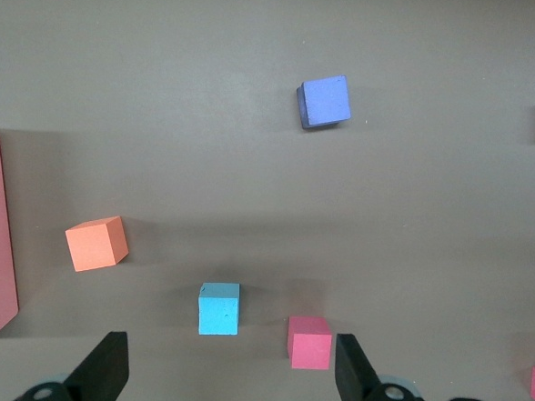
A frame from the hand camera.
> I need the approach-axis distance from the fingertips to the resting block near x=219, y=297. Use millimetres.
342 mm.
> How much do the fingers need to go left or right to get in line with the resting block near x=219, y=297, in millimetres?
Left: 43 mm.
> how far from the blue block near x=322, y=97 are the gripper tips right now
Use millimetres.
391 mm.
